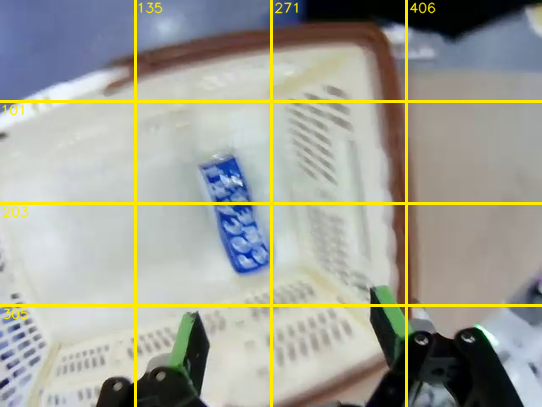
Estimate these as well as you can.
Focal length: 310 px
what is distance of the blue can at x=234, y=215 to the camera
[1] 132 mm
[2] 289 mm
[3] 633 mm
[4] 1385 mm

[2]

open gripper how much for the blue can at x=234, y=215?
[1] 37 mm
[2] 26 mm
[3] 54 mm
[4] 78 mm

[1]

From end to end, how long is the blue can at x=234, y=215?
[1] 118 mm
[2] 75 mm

[1]

